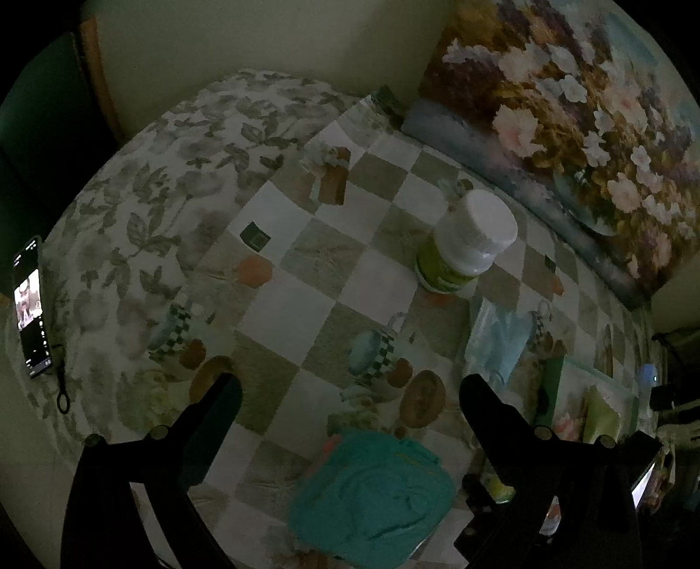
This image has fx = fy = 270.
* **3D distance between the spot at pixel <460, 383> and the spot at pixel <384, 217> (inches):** 7.2
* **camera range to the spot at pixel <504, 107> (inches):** 9.4
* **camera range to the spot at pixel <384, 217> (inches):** 10.7
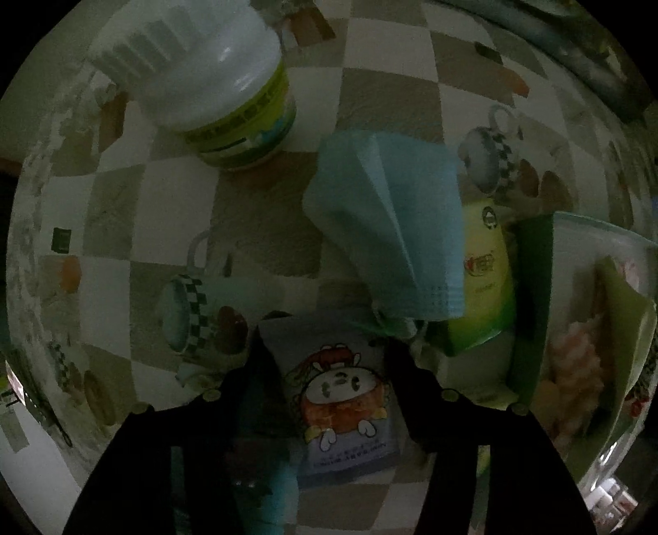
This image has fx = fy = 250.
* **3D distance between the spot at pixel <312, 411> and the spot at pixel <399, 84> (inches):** 7.0
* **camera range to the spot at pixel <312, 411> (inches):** 3.6
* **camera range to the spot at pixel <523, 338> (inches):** 4.3
